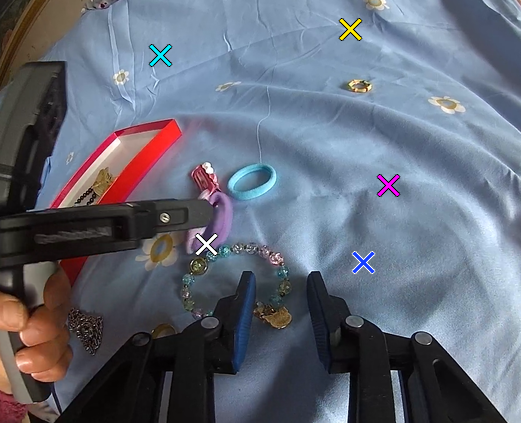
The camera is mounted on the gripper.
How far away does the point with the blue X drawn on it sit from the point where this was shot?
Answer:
11.2 centimetres
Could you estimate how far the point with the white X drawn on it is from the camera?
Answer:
15.0 centimetres
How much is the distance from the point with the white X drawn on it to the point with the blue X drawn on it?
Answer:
9.7 centimetres
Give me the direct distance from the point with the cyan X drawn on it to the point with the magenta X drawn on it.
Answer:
55.3 centimetres
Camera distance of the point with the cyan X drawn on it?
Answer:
42.2 centimetres
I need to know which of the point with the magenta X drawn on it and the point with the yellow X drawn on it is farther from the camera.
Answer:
the point with the yellow X drawn on it
